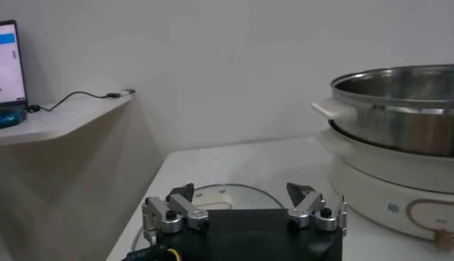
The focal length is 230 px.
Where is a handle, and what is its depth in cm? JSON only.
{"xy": [336, 110], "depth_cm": 36.4}
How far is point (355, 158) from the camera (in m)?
0.375
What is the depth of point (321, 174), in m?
0.554
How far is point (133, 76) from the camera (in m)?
0.720
